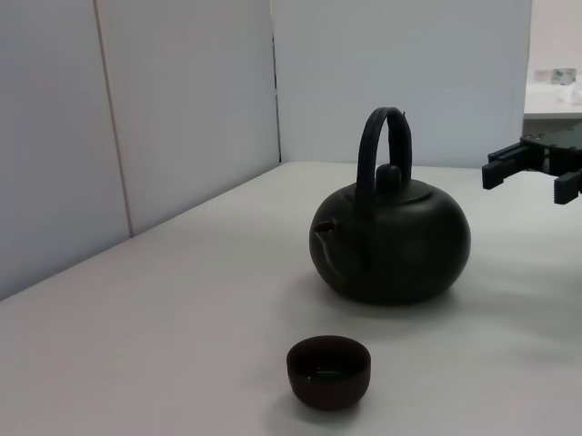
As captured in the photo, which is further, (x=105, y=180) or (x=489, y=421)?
(x=105, y=180)

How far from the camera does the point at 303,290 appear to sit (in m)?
0.50

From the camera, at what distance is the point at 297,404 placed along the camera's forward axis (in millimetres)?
345

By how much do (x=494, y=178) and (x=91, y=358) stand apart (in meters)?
0.33

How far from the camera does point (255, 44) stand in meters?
0.88

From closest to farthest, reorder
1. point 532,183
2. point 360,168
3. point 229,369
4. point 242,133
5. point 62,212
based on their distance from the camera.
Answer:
point 229,369
point 360,168
point 62,212
point 532,183
point 242,133

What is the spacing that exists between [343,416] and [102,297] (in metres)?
0.28

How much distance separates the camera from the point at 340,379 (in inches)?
12.87

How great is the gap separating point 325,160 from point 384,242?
1.861ft

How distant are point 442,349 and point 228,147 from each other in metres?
0.53

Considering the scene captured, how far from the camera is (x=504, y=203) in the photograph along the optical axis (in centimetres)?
69.2

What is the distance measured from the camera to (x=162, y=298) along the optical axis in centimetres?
50.1

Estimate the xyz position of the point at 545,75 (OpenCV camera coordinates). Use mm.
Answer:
(1017, -565, 2186)

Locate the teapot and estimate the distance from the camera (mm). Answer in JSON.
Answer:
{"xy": [391, 240], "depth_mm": 421}

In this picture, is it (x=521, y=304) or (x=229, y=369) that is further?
(x=521, y=304)

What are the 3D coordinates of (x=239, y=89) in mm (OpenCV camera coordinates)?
(-69, -201, 849)

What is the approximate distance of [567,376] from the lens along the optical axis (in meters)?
0.35

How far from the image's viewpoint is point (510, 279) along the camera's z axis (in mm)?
489
